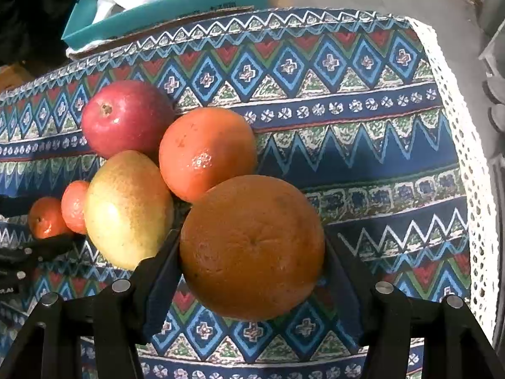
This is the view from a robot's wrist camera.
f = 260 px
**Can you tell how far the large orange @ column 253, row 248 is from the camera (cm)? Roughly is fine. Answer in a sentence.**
In this image, the depth of the large orange @ column 253, row 248 is roughly 8 cm.

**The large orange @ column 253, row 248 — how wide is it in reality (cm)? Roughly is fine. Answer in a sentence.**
The width of the large orange @ column 253, row 248 is 6 cm.

